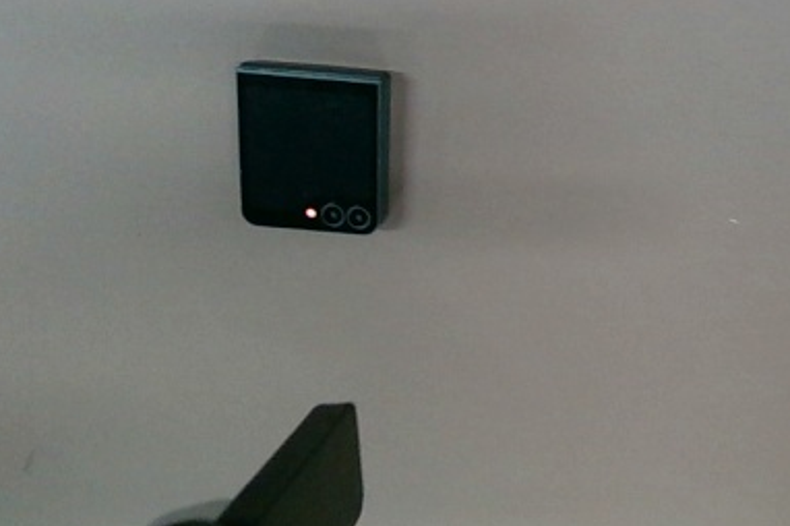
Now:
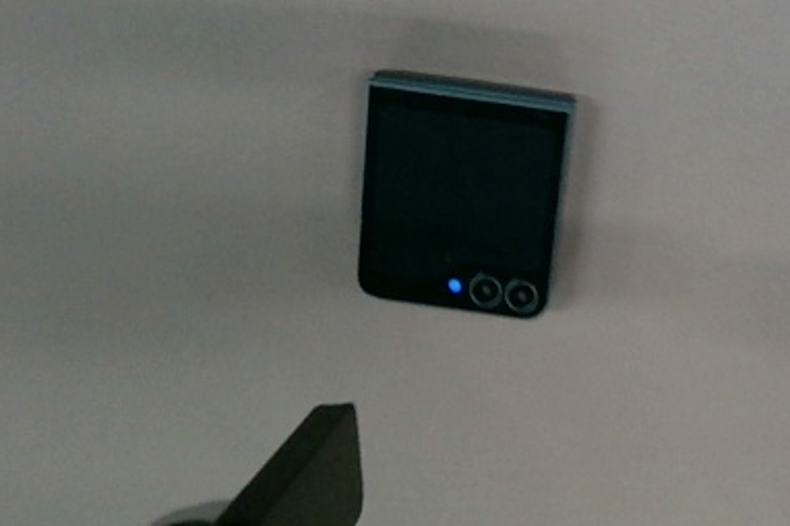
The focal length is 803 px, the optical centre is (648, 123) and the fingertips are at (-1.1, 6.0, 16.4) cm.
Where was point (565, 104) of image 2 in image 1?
[377, 78]
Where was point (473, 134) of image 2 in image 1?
[313, 103]
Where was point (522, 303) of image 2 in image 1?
[359, 222]
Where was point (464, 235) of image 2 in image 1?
[314, 176]
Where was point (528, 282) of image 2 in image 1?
[362, 207]
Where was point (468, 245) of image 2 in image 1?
[318, 183]
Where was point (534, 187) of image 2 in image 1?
[360, 138]
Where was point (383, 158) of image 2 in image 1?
[250, 123]
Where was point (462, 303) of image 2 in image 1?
[317, 225]
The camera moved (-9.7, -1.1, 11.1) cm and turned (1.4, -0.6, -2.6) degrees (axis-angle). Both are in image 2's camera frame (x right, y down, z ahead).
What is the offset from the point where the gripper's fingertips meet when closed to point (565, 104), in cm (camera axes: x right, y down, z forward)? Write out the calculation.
Match in image 1: (377, 78)
Lens distortion: small
With the camera's turn undone = (377, 78) rotated by (-1.4, 0.6, 2.6) degrees = (389, 86)
Shift in x = 389 - 565 = -176 px
Pixels from centre = 389 - 648 = -259 px
Depth = (focal length * move right - pixels from centre * move ahead) / shift = (803 * (-9.7) - (-259) * 11.1) / (-176) = (-7789.1 - (-2874.9)) / (-176) = -4914.2 / (-176) = 27.9 cm
Right of the camera = (x - centre x) * depth / focal length = (565 - 648) * 27.9 / 803 = -2.9 cm
Down from the camera = (y - centre y) * depth / focal length = (104 - 123) * 27.9 / 803 = -0.7 cm
From the fingertips = (right, down, depth) - fingertips = (-2.9, -0.7, 27.9) - (-1.1, 6.0, 16.4) = (-1.8, -6.7, 11.5) cm
Is that point where the fingertips would close? no
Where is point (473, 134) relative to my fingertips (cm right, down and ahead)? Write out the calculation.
Match in image 1: (313, 103)
Lens distortion: small
With the camera's turn undone = (313, 103) rotated by (-1.4, 0.6, 2.6) degrees = (324, 108)
Shift in x = 324 - 473 = -149 px
Pixels from centre = 324 - 648 = -324 px
Depth = (focal length * move right - pixels from centre * move ahead) / shift = (803 * (-9.7) - (-324) * 11.1) / (-149) = (-7789.1 - (-3596.4)) / (-149) = -4192.7 / (-149) = 28.1 cm
Right of the camera = (x - centre x) * depth / focal length = (473 - 648) * 28.1 / 803 = -6.1 cm
Down from the camera = (y - centre y) * depth / focal length = (134 - 123) * 28.1 / 803 = 0.4 cm
From the fingertips = (right, down, depth) - fingertips = (-6.1, 0.4, 28.1) - (-1.1, 6.0, 16.4) = (-5.0, -5.6, 11.7) cm
Is that point where the fingertips would close? no
